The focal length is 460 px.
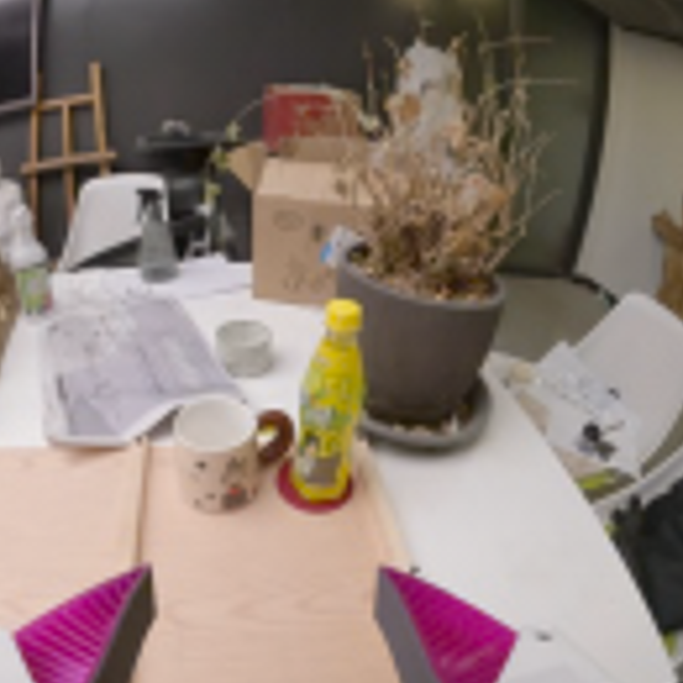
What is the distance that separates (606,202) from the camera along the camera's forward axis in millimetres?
3452

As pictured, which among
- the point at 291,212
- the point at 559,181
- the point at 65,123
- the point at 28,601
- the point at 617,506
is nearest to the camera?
the point at 28,601

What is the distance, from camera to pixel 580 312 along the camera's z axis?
327.2 cm

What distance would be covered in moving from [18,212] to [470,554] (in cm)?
89.3

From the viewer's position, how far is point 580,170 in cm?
335.2

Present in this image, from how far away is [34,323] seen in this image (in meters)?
0.753

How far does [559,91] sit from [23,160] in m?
3.715

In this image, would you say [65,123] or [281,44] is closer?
[65,123]

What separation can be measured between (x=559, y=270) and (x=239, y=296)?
3.696 m

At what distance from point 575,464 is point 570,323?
2355mm

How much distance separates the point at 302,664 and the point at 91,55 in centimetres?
261.9

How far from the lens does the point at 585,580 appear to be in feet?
1.432

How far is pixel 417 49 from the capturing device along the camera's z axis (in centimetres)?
190.0

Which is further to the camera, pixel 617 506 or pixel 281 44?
pixel 281 44

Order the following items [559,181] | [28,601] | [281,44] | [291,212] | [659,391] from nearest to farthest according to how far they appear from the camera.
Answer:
[28,601], [291,212], [659,391], [281,44], [559,181]

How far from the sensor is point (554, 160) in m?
3.209

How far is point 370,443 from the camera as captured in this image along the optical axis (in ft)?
1.943

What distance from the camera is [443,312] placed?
1.672ft

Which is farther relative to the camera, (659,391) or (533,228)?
(533,228)

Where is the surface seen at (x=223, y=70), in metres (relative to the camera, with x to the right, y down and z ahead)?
(-0.554, -1.472, 2.087)

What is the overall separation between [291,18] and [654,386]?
239.1 centimetres

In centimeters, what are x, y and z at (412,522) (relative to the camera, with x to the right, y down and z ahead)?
(8.6, 20.1, 49.0)

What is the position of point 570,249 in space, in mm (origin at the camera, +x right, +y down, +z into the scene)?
(2094, -883, 3745)
